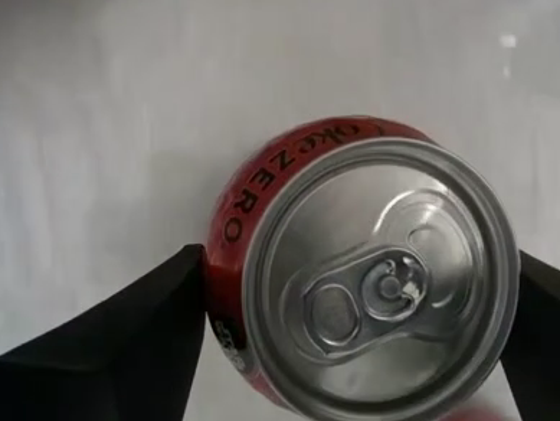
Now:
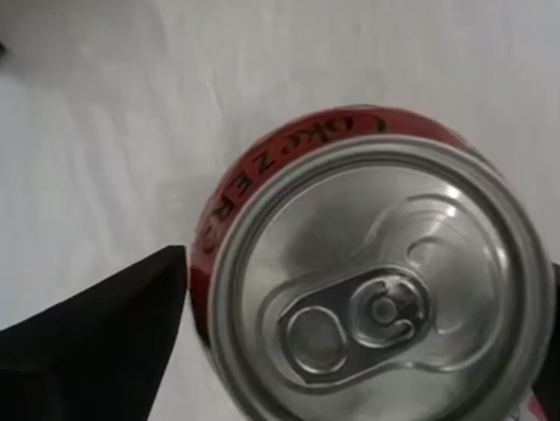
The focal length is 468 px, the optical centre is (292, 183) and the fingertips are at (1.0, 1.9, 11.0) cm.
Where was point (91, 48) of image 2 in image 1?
[28, 74]
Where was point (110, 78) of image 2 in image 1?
[43, 106]
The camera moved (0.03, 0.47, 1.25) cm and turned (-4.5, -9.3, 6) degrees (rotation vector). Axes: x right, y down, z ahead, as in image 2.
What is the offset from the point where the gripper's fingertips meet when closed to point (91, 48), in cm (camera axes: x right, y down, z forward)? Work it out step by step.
In image 1: (28, 74)
Lens distortion: small
Without the rotation = (28, 74) rotated by (4.5, 9.3, -6) degrees = (106, 67)
Disparity in y = 67 − 48 = 19 px
Pixels from centre = 67 − 183 = -116 px
Depth = (focal length × move down − pixels from centre × move ahead) ÷ disparity = (468 × 0.47 − (-116) × 1.25) ÷ 19 = (219.96 − (-145)) ÷ 19 = 364.96 ÷ 19 = 19.2 cm
Right of the camera = (x − centre x) × depth ÷ focal length = (91 − 292) × 19.2 ÷ 468 = -8.2 cm
Down from the camera = (y − centre y) × depth ÷ focal length = (48 − 183) × 19.2 ÷ 468 = -5.5 cm
From the fingertips = (right, down, depth) − fingertips = (-8.2, -5.5, 19.2) − (1.0, 1.9, 11.0) = (-9.2, -7.4, 8.2) cm
Between the fingers? no
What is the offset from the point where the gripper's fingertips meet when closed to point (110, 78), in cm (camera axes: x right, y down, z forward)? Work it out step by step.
In image 1: (43, 106)
Lens distortion: small
Without the rotation = (43, 106) rotated by (4.5, 9.3, -6) degrees = (123, 96)
Disparity in y = 96 − 78 = 18 px
Pixels from centre = 96 − 183 = -87 px
Depth = (focal length × move down − pixels from centre × move ahead) ÷ disparity = (468 × 0.47 − (-87) × 1.25) ÷ 18 = (219.96 − (-108.75)) ÷ 18 = 328.71 ÷ 18 = 18.3 cm
Right of the camera = (x − centre x) × depth ÷ focal length = (110 − 292) × 18.3 ÷ 468 = -7.1 cm
Down from the camera = (y − centre y) × depth ÷ focal length = (78 − 183) × 18.3 ÷ 468 = -4.1 cm
From the fingertips = (right, down, depth) − fingertips = (-7.1, -4.1, 18.3) − (1.0, 1.9, 11.0) = (-8.1, -6.0, 7.3) cm
Between the fingers? no
